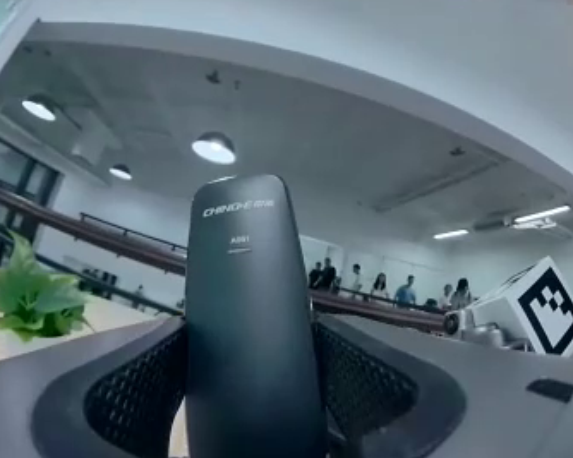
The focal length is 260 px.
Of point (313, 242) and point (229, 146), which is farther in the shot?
point (313, 242)

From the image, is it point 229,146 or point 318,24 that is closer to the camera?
point 318,24

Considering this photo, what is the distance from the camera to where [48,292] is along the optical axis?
27.4 cm

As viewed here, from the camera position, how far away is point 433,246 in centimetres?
673.4

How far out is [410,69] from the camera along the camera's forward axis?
1.252 meters

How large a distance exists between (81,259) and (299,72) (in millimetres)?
7276

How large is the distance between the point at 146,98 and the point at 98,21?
3.243 meters

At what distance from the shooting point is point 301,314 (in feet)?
0.335

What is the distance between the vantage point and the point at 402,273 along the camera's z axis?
21.666 ft

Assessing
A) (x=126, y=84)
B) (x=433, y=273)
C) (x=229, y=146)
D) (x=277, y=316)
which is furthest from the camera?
(x=433, y=273)

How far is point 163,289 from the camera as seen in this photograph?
6035 millimetres

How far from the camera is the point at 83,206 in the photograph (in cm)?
550.6

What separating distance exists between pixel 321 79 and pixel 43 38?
2.063m

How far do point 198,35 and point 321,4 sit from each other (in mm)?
781

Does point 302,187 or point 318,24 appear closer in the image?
point 318,24

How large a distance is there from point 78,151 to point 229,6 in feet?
12.928

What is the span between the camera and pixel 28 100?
215.8cm

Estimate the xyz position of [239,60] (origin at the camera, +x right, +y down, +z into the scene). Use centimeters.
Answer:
(-25.2, -96.2, 126.7)

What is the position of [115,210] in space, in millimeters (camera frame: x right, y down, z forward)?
(-4341, -382, 5737)

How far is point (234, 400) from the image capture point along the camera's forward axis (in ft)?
0.274

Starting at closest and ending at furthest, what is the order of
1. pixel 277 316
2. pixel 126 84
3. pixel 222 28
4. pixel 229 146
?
1. pixel 277 316
2. pixel 222 28
3. pixel 229 146
4. pixel 126 84

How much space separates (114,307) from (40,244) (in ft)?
21.381

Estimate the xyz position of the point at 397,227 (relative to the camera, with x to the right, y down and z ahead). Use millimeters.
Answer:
(2888, 1, 6644)
